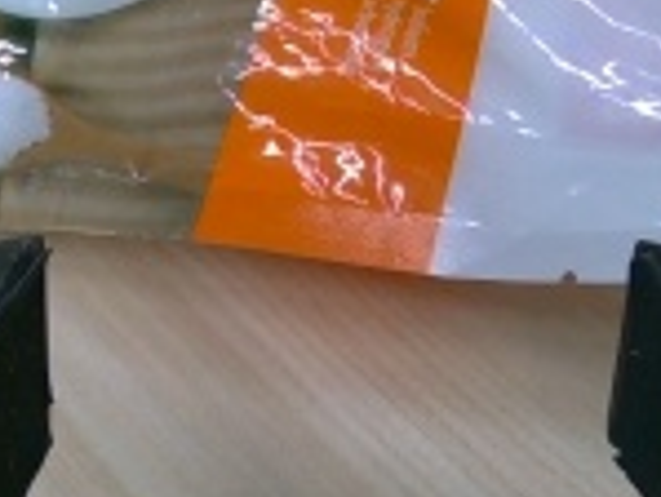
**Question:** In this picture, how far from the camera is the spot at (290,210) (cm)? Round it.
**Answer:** Around 15 cm

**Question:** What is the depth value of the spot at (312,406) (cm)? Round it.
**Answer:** Around 15 cm

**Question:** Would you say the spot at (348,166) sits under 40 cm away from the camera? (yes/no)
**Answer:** Yes

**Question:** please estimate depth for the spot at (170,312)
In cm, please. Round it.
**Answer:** Around 16 cm

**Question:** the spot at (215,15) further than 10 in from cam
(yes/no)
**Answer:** No

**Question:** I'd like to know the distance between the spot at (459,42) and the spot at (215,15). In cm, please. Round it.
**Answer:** Around 4 cm

